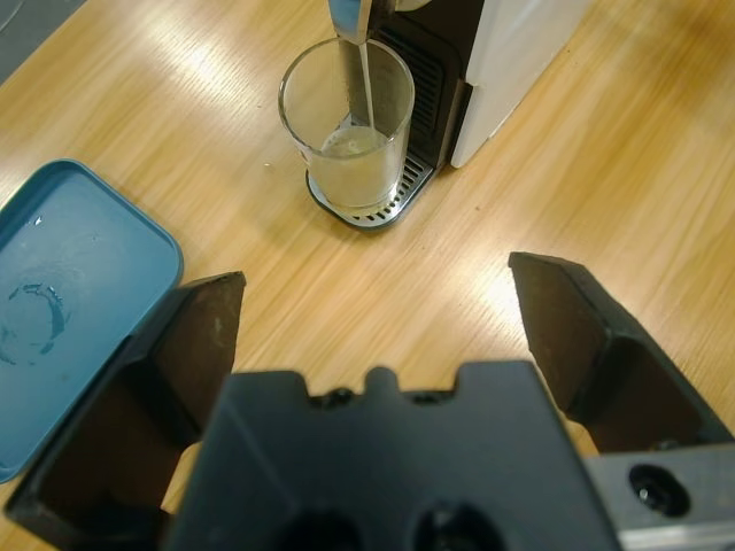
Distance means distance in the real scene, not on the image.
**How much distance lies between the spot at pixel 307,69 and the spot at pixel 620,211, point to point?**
Around 259 millimetres

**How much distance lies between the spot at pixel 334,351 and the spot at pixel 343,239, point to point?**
Around 92 millimetres

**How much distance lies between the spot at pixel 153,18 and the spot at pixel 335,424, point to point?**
Around 451 millimetres

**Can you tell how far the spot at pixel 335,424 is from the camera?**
Around 50 millimetres

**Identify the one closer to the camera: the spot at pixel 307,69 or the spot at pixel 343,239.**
The spot at pixel 307,69

